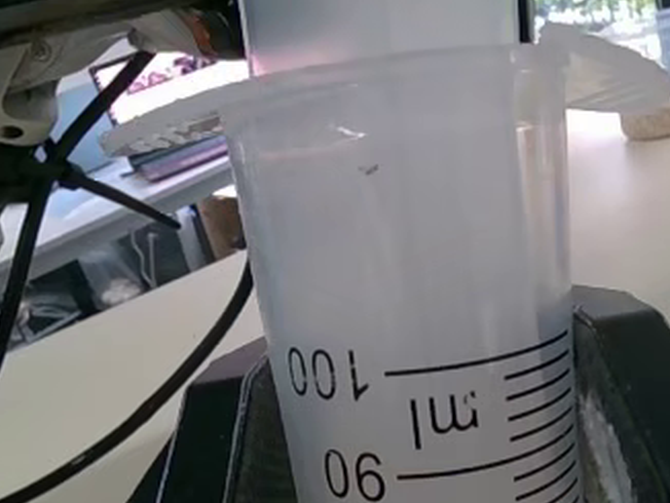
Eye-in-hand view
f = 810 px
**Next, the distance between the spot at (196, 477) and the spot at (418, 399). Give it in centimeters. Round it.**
2 centimetres

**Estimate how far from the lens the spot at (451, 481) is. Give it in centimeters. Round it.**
7 centimetres

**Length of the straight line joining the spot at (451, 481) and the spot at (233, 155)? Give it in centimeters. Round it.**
4 centimetres

